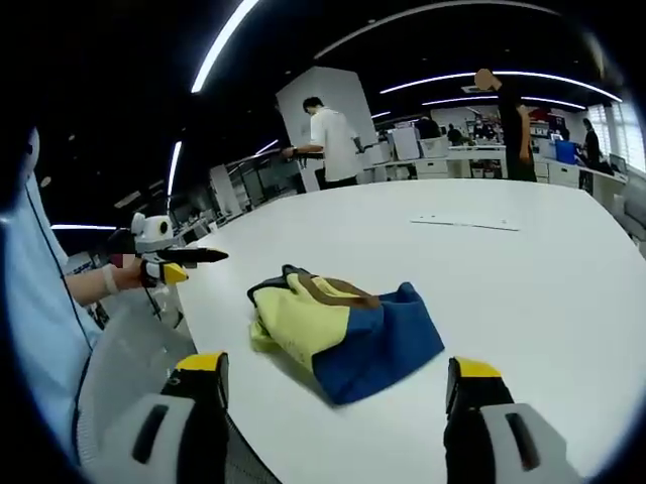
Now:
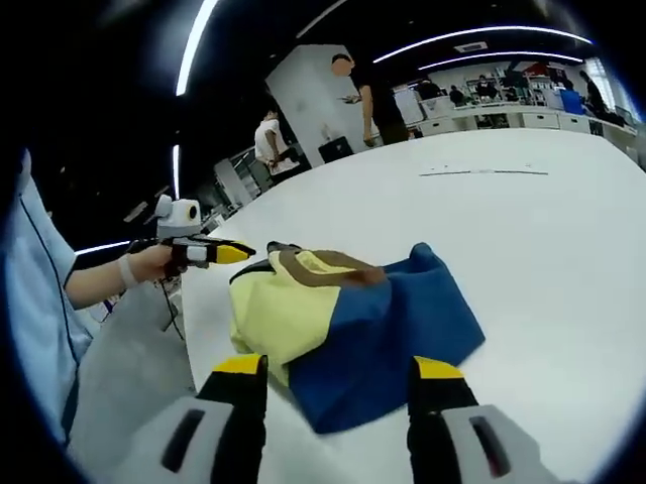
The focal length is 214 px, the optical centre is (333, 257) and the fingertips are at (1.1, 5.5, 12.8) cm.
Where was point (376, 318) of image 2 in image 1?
[375, 330]
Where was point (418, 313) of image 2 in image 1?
[401, 329]
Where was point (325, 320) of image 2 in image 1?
[341, 329]
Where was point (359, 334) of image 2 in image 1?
[363, 339]
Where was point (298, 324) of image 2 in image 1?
[320, 330]
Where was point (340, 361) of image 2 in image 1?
[350, 356]
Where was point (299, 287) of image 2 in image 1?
[318, 304]
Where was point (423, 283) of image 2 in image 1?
[405, 310]
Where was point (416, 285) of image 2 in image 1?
[400, 311]
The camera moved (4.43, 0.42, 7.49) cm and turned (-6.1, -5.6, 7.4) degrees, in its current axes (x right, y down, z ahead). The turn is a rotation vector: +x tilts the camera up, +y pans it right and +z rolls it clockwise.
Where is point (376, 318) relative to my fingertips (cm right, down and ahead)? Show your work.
Same point in image 1: (375, 330)
Lens distortion: too large to triangulate
Estimated depth ≈ 15.1 cm
Right of the camera ≈ 3.2 cm
Down from the camera ≈ 4.5 cm
Offset = (right, down, depth) - fingertips = (3.2, 4.5, 15.1) - (1.1, 5.5, 12.8) = (2.1, -1.0, 2.3) cm
Between the fingers? no
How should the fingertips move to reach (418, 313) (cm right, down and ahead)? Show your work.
Same point in image 1: (401, 329)
Lens distortion: too large to triangulate
Estimated depth ≈ 14.5 cm
Right of the camera ≈ 6.2 cm
Down from the camera ≈ 4.1 cm
Offset = (right, down, depth) - fingertips = (6.2, 4.1, 14.5) - (1.1, 5.5, 12.8) = (5.1, -1.4, 1.7) cm
Between the fingers? no
